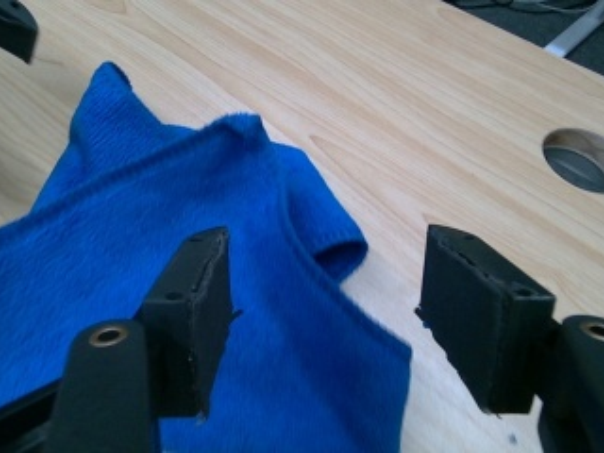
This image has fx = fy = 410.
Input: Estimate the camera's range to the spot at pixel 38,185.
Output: 20.0 centimetres.
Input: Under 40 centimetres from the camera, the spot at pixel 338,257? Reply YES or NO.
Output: YES.
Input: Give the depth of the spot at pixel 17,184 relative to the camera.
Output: 19.9 centimetres.
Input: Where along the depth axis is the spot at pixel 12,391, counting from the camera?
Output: 13.7 centimetres.
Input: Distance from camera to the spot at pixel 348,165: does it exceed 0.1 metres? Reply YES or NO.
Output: YES.
